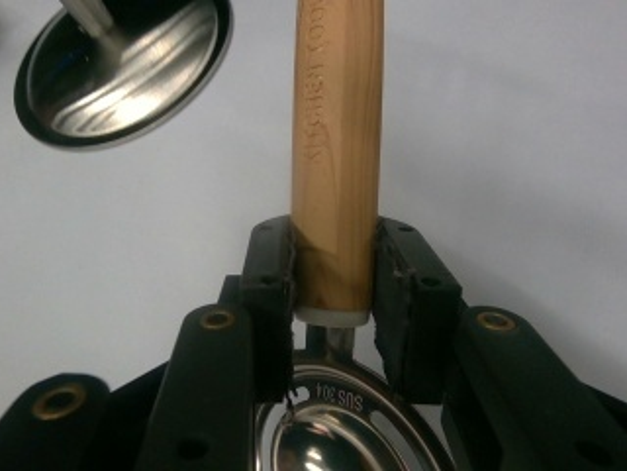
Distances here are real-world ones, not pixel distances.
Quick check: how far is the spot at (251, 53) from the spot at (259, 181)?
3.3 in
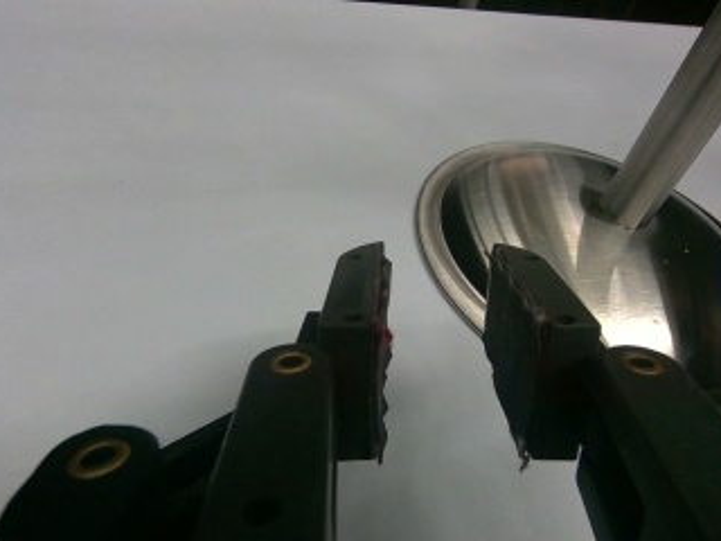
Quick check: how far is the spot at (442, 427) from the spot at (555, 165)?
5.7 in
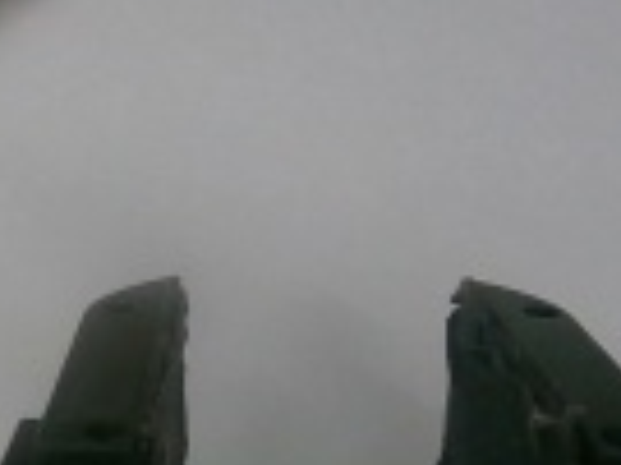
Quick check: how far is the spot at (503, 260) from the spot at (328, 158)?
1.5 in
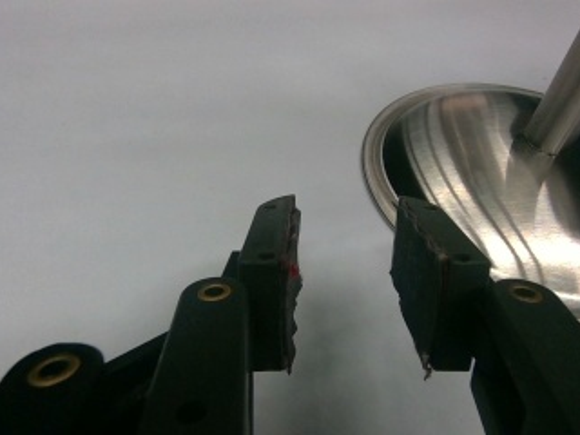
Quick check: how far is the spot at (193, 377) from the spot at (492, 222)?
5.3 in
